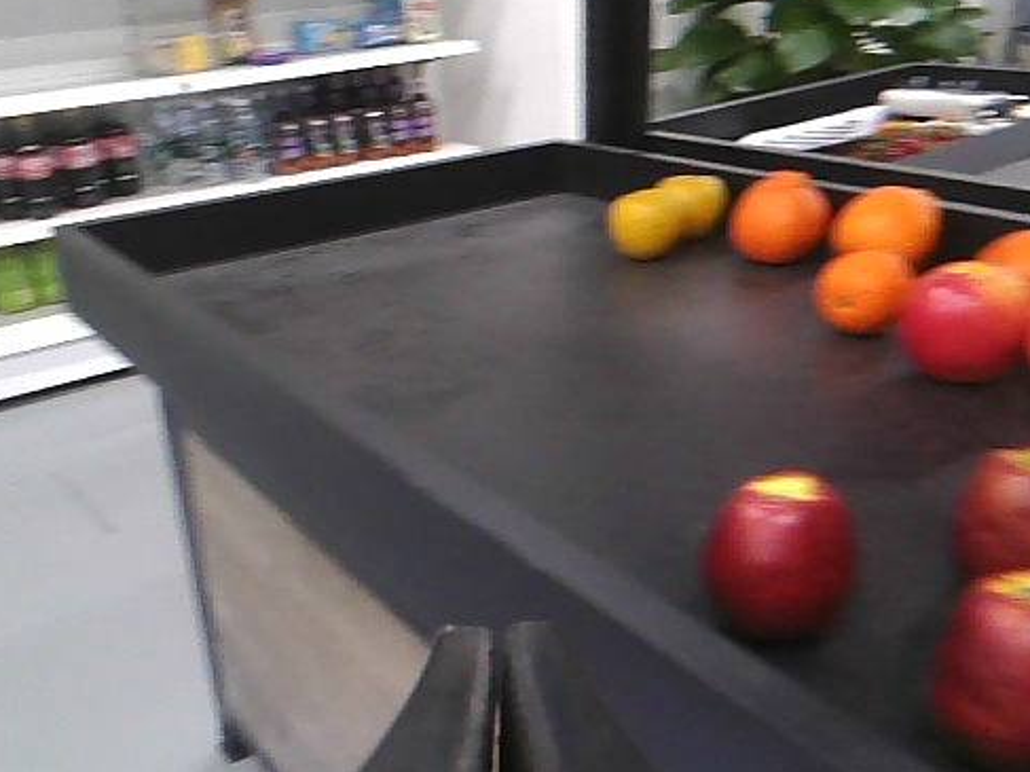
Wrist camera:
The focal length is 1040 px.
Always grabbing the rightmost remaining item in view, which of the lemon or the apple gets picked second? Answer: The lemon.
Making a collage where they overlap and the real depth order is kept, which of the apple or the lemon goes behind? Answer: The lemon.
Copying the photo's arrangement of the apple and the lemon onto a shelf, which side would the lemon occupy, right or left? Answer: Left.
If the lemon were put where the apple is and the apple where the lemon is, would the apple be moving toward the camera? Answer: No.
